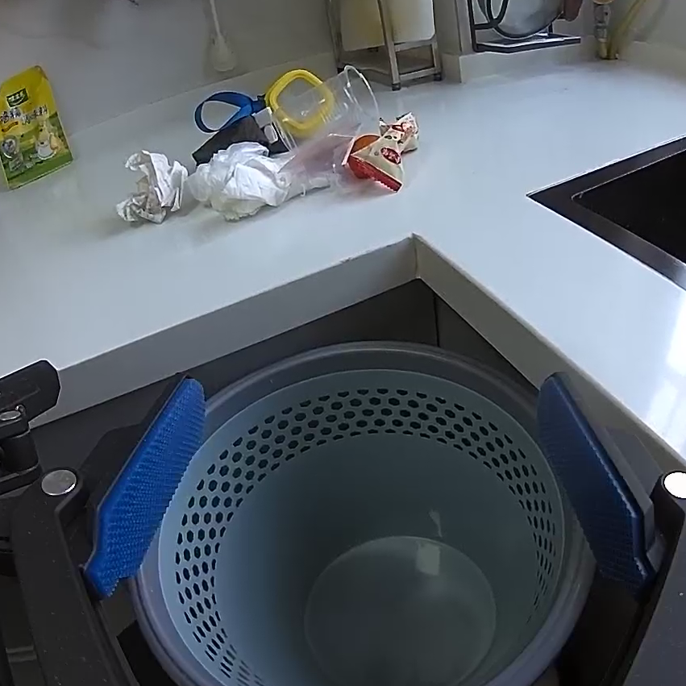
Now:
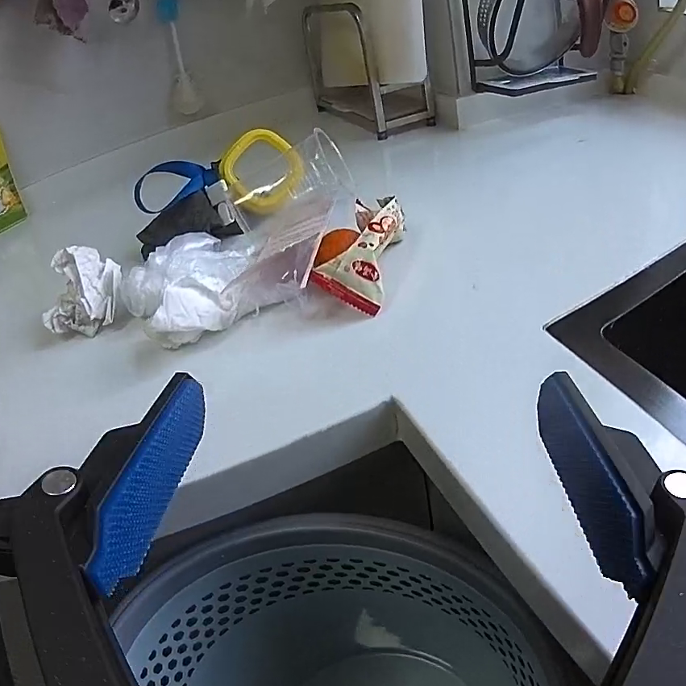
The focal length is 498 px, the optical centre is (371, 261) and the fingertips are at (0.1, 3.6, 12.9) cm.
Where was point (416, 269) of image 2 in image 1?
[427, 169]
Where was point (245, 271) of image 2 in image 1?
[294, 161]
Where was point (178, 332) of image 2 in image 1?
[244, 201]
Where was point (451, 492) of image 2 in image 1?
[464, 303]
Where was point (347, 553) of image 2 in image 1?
[376, 380]
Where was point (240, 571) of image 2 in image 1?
[282, 404]
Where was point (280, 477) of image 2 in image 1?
[329, 298]
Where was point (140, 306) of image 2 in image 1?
[207, 191]
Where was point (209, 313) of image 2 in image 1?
[267, 188]
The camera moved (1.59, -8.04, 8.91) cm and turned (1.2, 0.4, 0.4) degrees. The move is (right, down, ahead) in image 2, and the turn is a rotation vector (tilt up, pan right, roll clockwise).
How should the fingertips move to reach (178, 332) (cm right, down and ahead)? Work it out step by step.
In image 1: (244, 201)
Lens distortion: small
With the camera's turn undone = (244, 201) rotated by (-1.2, -0.4, -0.4) degrees = (240, 212)
Parallax in y = 212 - 332 = -120 px
Pixels from centre = 212 - 261 = -49 px
Depth = (focal length · move down - pixels from centre · move ahead) / parallax = (498 · (-8.04) - (-49) · 8.91) / (-120) = (-4003.92 - (-436.59)) / (-120) = -3567.33 / (-120) = 29.7 cm
Right of the camera ≈ -12.2 cm
Down from the camera ≈ 4.5 cm
Offset = (right, down, depth) - fingertips = (-12.2, 4.5, 29.7) - (0.1, 3.6, 12.9) = (-12.3, 0.9, 16.8) cm
Is that point where the fingertips would close? no
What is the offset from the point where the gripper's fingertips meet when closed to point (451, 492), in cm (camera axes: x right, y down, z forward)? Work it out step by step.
In image 1: (464, 303)
Lens distortion: too large to triangulate
Depth ≈ 21.4 cm
Right of the camera ≈ 3.8 cm
Down from the camera ≈ 10.9 cm
Offset = (right, down, depth) - fingertips = (3.8, 10.9, 21.4) - (0.1, 3.6, 12.9) = (3.7, 7.3, 8.5) cm
Is that point where the fingertips would close? no
